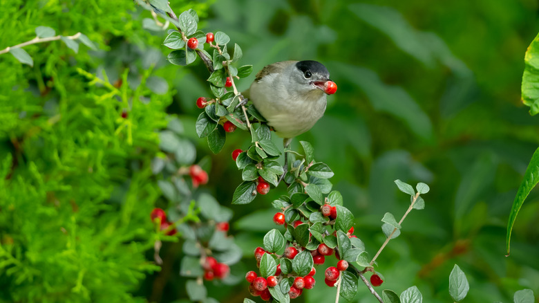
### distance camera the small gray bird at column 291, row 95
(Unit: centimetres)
Approx. 71.1 cm.

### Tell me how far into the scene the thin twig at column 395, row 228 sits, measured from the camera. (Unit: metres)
Approx. 0.602 m.

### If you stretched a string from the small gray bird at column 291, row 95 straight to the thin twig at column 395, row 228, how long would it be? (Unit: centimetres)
Approx. 18.2 cm.

